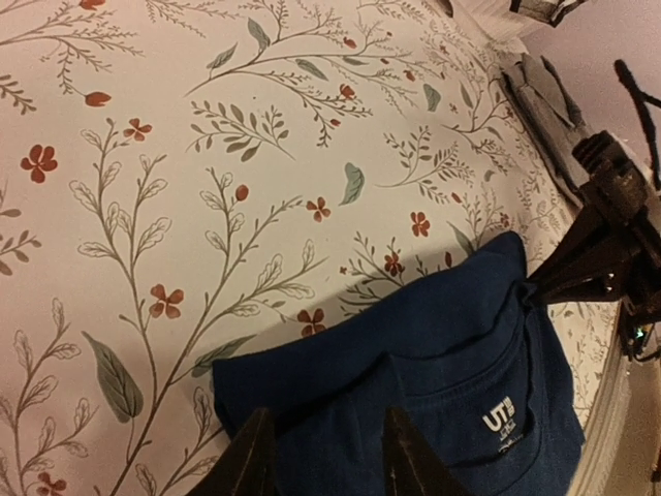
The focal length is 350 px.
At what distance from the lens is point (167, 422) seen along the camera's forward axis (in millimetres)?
109

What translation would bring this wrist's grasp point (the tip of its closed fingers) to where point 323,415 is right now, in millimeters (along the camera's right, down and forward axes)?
(-2, 13, 27)

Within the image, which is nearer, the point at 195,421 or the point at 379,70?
the point at 195,421

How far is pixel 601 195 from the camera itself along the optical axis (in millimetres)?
191

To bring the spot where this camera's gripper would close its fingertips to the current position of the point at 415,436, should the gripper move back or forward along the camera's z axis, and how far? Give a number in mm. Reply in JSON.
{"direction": "back", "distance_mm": 19}

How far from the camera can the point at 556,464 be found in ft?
0.584

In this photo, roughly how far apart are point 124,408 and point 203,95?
142mm

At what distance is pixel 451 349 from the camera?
166mm

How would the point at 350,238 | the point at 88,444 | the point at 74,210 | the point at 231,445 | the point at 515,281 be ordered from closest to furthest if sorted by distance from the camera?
the point at 231,445
the point at 88,444
the point at 74,210
the point at 350,238
the point at 515,281

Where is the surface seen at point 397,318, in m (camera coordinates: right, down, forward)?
(0.031, 0.033, 0.152)

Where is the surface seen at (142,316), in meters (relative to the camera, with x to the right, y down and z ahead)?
(-0.068, 0.027, 0.116)

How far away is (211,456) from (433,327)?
0.115 m

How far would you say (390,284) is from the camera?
17.9cm

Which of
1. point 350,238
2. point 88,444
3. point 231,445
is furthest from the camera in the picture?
point 350,238

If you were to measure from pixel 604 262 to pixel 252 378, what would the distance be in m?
0.217

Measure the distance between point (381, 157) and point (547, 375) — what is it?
0.191 m

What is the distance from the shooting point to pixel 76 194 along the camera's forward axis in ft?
0.372

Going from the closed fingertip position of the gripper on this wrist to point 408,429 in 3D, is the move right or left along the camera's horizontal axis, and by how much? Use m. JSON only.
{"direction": "right", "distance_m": 0.020}

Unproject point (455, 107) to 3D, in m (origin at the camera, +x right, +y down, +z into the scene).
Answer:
(0.110, -0.116, 0.272)

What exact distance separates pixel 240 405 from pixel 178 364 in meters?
0.028

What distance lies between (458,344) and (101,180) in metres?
0.182

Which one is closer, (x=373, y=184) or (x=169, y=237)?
(x=169, y=237)

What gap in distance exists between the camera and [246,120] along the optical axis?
16.3 cm

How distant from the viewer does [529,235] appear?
0.278 m

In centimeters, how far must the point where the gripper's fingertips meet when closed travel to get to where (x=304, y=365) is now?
3.7

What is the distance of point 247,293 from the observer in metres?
0.140

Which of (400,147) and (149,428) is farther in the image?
(400,147)
